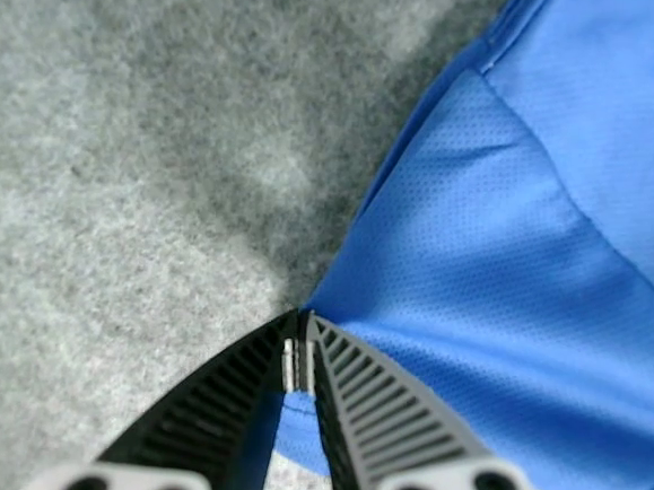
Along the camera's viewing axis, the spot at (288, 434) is 6in out.
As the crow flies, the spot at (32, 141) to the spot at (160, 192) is 1in.
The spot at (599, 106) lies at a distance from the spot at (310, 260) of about 3in.
